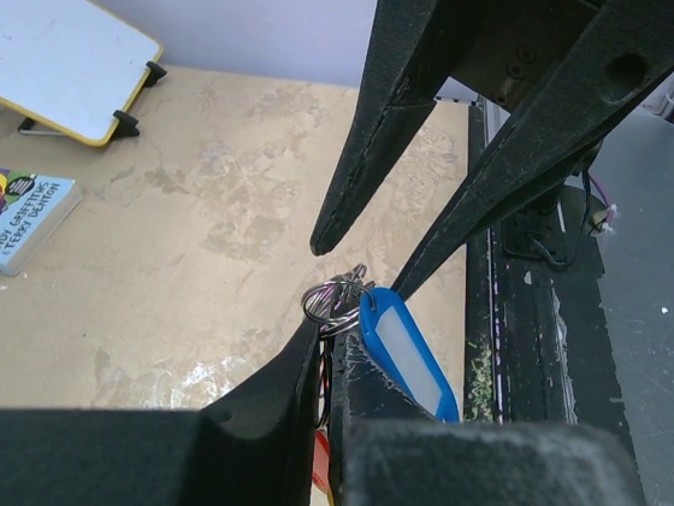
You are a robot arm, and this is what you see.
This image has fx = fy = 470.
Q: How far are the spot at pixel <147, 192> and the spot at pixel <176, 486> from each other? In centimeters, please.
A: approximately 61.3 centimeters
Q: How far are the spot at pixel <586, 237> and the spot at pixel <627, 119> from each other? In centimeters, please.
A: approximately 30.7 centimeters
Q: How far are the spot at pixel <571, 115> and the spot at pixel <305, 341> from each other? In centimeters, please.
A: approximately 8.0 centimeters
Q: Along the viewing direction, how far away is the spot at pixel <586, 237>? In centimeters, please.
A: approximately 54.3 centimeters
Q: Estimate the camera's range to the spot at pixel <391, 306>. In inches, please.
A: approximately 4.9 inches
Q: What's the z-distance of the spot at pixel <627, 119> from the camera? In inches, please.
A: approximately 28.2 inches
